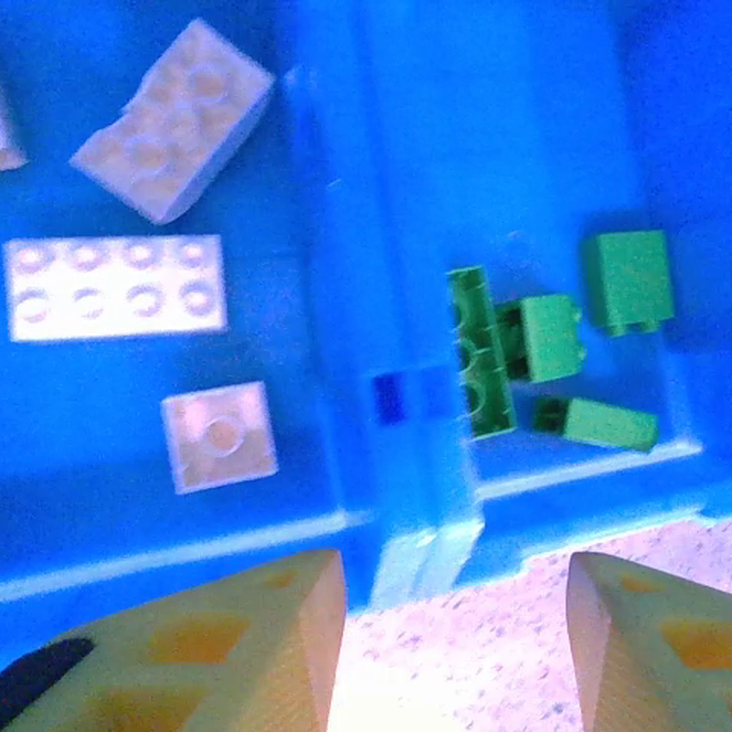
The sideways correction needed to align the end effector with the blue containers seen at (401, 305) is 12 mm to the left.
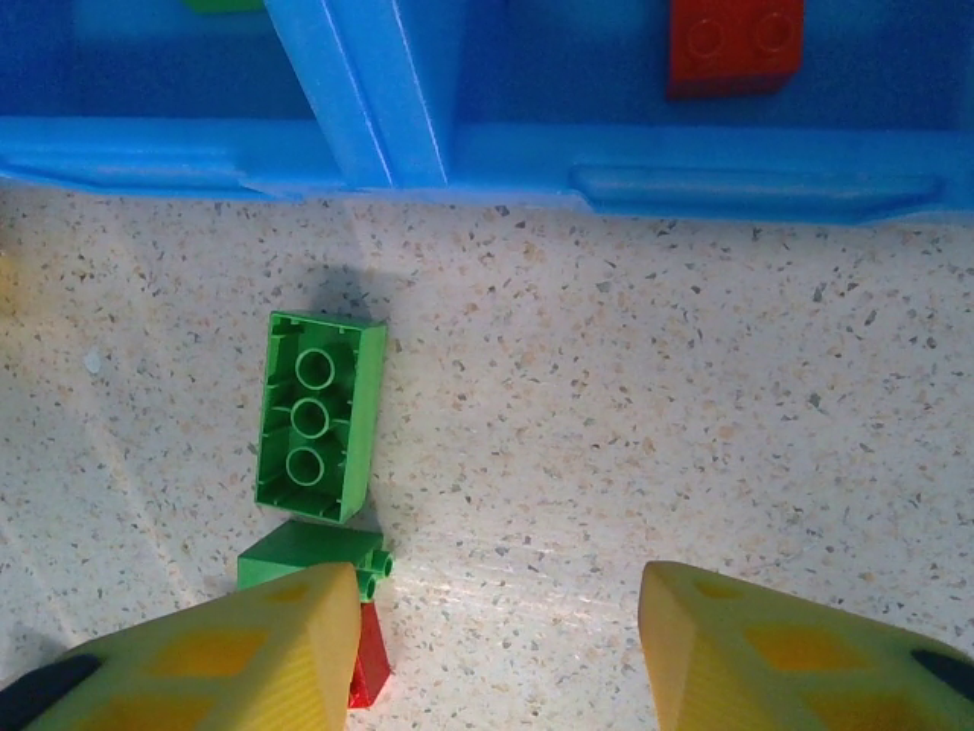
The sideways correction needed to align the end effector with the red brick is 60 mm to the right.
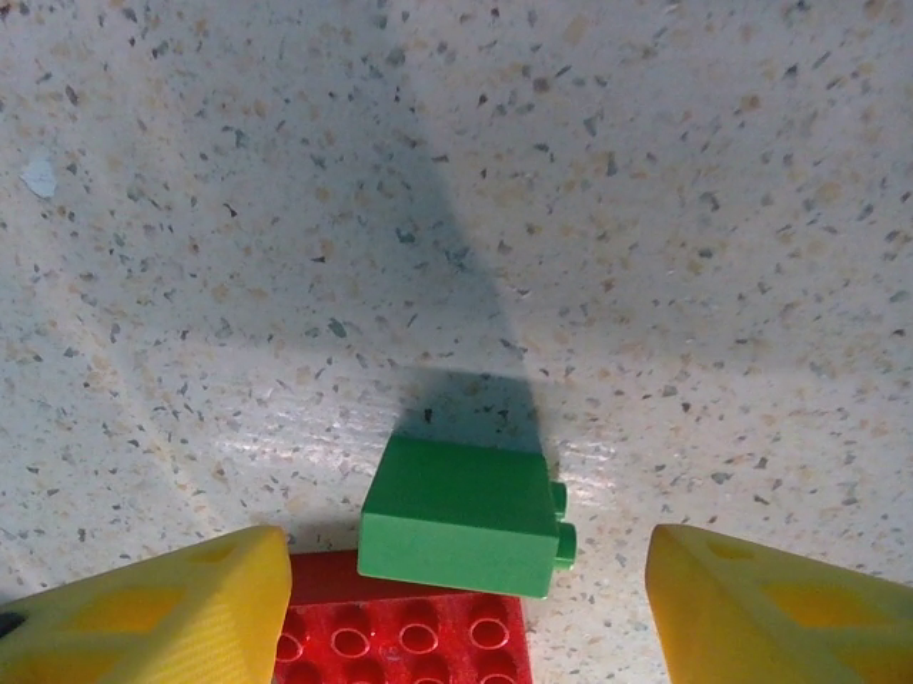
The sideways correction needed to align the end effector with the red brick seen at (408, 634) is 13 mm to the left.
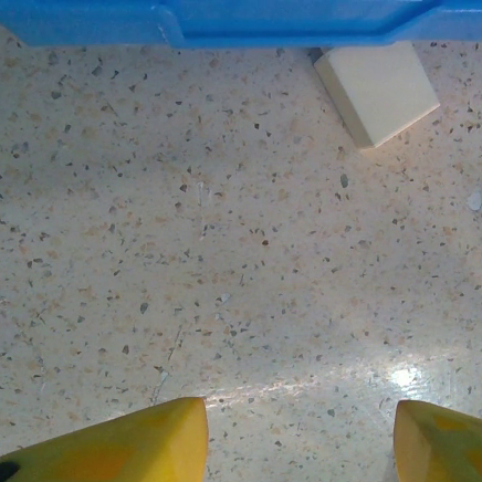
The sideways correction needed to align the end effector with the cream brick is 27 mm to the right.
